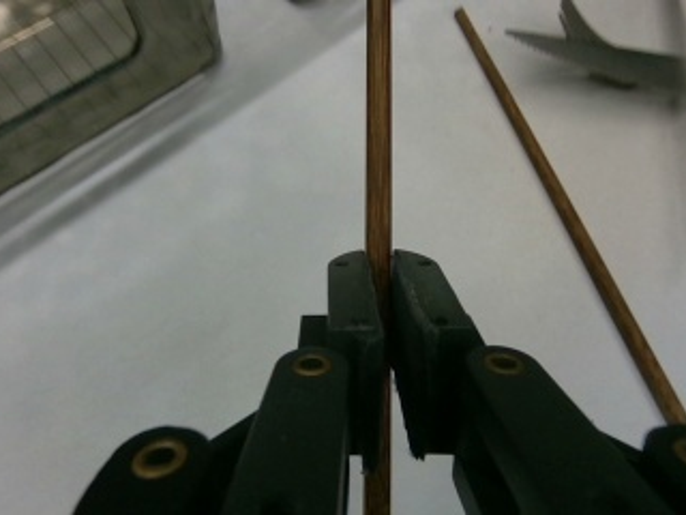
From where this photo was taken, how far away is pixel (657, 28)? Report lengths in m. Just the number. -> 0.235
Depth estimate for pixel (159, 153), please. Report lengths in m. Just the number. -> 0.189
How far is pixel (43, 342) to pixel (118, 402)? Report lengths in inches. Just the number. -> 1.4
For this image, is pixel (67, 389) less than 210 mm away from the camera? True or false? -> True.
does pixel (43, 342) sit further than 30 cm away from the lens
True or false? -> False.
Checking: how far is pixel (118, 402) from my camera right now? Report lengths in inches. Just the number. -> 6.5
